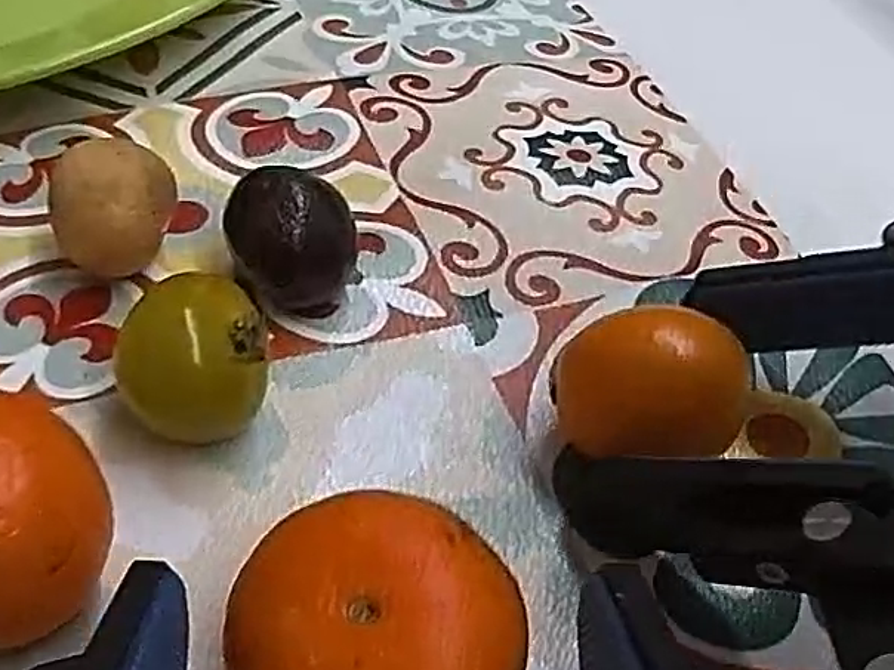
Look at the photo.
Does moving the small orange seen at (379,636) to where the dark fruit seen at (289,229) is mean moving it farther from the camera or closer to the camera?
Farther
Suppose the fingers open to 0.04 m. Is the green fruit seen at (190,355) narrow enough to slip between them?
Yes
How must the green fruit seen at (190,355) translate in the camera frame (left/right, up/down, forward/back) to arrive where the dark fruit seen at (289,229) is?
Right by 0.013 m; up by 0.024 m; forward by 0.026 m
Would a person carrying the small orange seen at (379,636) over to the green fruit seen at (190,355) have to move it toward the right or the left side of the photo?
Left
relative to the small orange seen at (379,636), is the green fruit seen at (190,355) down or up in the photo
Up
